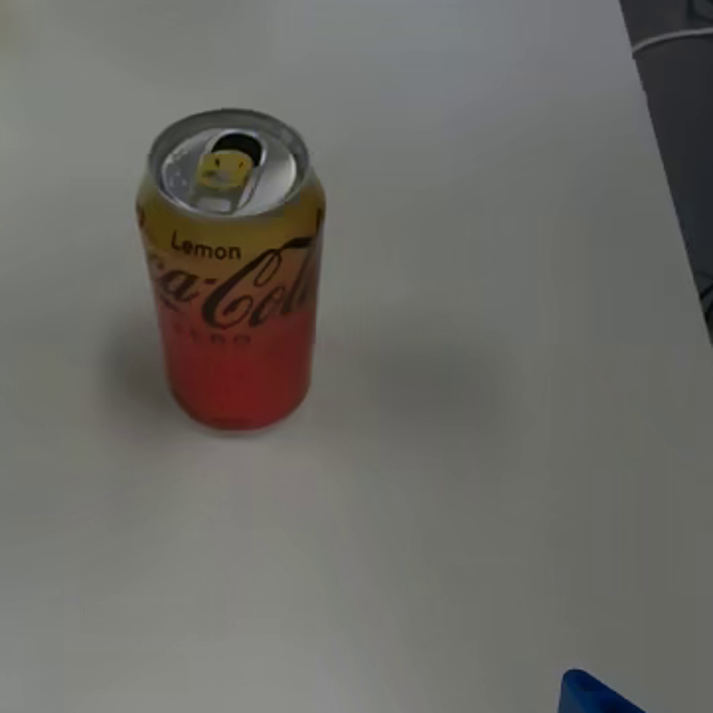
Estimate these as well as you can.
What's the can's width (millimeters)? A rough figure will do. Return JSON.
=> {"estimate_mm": 60}
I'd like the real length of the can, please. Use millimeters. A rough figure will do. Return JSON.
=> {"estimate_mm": 126}
